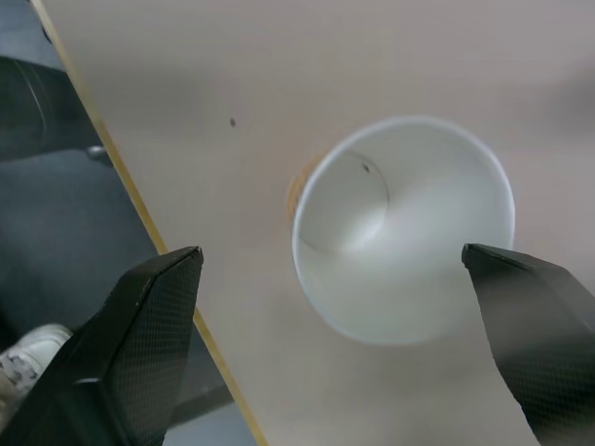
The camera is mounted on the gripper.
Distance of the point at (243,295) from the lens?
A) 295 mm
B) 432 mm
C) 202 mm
C) 202 mm

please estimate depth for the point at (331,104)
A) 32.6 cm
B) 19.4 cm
B) 19.4 cm

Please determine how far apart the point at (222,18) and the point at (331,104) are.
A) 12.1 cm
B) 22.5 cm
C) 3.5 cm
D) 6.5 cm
D) 6.5 cm

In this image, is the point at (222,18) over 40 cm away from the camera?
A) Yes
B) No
B) No

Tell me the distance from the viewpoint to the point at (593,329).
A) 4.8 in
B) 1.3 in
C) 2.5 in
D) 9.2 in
C) 2.5 in

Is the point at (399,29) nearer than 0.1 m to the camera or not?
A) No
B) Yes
A) No

